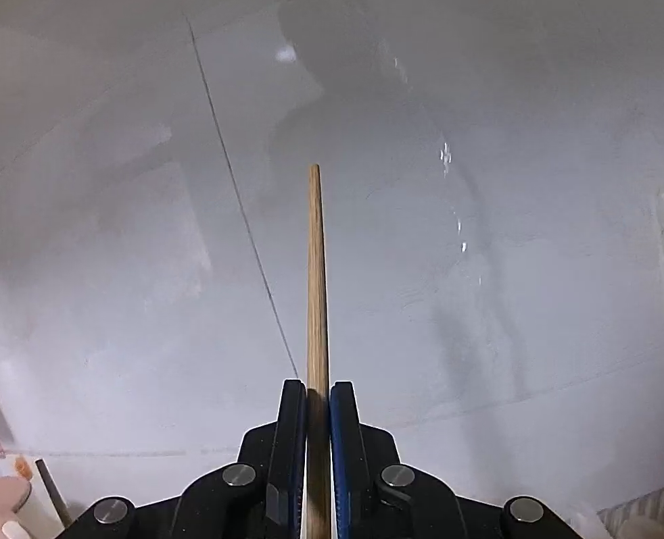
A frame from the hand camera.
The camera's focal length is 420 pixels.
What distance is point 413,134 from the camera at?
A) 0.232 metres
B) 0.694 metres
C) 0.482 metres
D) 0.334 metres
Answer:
A)
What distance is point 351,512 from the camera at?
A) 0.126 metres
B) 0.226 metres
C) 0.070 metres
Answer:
C)
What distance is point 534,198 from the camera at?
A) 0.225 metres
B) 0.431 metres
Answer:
A)
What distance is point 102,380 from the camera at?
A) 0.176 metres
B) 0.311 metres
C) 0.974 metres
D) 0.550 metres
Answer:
B)
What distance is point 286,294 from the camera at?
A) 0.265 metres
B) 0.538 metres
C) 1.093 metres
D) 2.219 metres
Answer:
A)
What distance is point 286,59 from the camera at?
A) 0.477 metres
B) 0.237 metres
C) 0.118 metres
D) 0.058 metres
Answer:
B)
